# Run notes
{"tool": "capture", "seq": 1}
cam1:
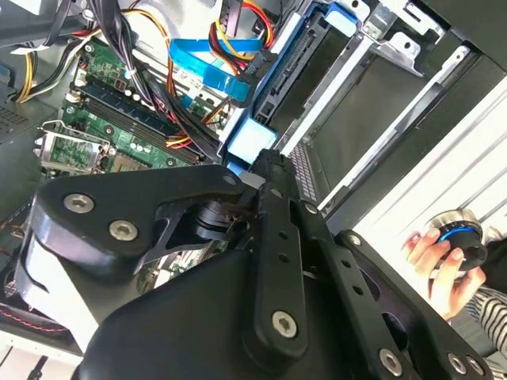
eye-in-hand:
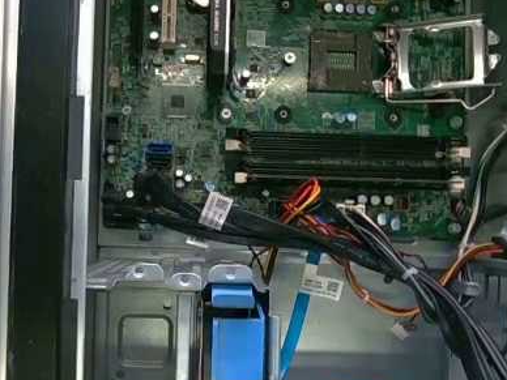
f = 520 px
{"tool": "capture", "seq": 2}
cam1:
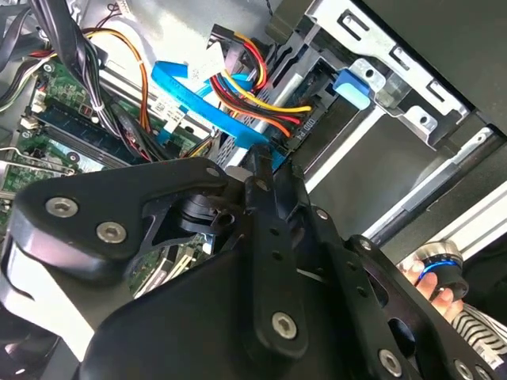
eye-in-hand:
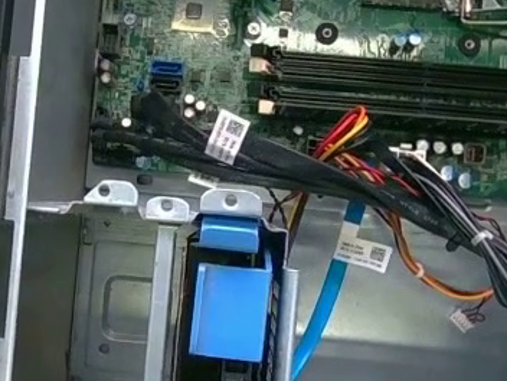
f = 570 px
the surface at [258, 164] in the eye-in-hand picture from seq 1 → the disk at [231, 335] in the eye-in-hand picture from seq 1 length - 0.155 m
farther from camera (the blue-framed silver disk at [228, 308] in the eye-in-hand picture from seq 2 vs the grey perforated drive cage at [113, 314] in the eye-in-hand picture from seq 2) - the grey perforated drive cage
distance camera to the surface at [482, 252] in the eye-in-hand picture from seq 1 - 0.337 m
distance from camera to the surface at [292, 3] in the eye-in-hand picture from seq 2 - 0.305 m
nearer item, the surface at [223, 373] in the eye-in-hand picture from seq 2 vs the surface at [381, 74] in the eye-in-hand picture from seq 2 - the surface at [223, 373] in the eye-in-hand picture from seq 2
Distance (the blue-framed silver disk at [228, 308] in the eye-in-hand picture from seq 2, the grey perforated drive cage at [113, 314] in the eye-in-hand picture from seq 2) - 0.170 m
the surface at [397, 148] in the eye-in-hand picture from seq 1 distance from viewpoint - 0.354 m
